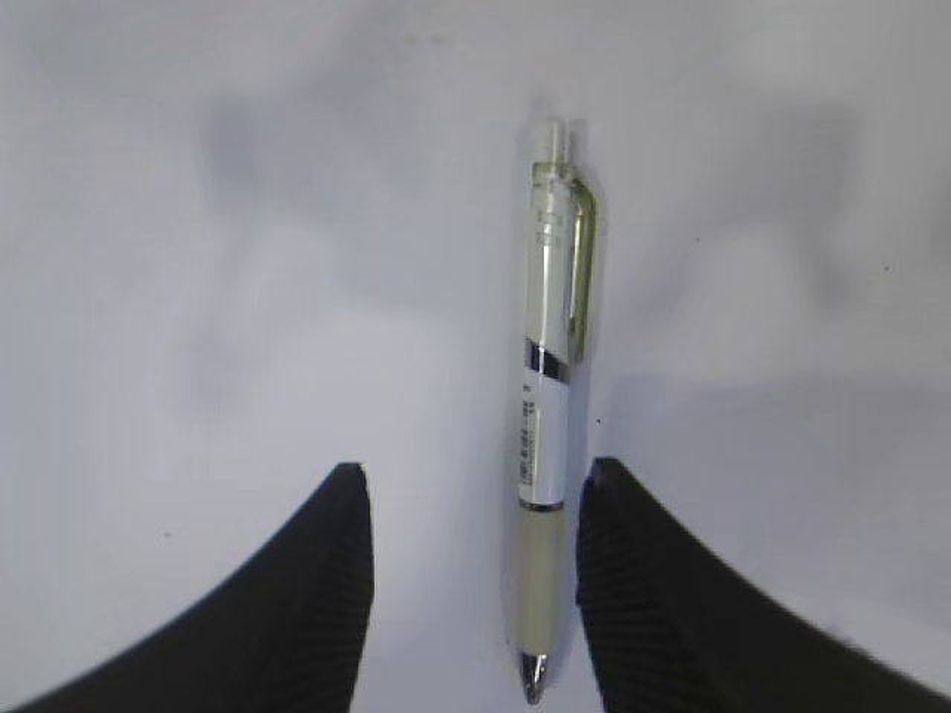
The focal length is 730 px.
<question>Determine the left-right offset of the pen barrel at (x=540, y=528) from the fingertips. Give it in meters.</question>
<answer>0.018 m to the right</answer>
<question>What is the depth value of the pen barrel at (x=540, y=528)? Give it in meters.</question>
<answer>about 0.184 m</answer>
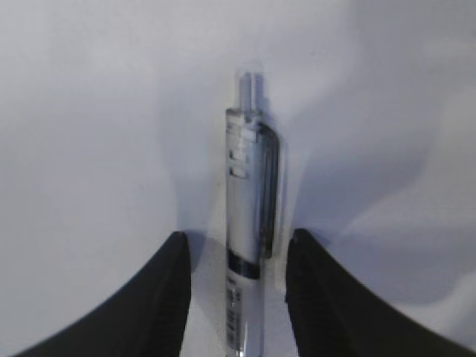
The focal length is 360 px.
<question>Determine the left-right offset of the silver pen at (x=251, y=143) from the fingertips. Give it in meters.</question>
<answer>0.005 m to the right</answer>
<question>What is the depth value of the silver pen at (x=251, y=143)? Give it in meters.</question>
<answer>about 0.104 m</answer>
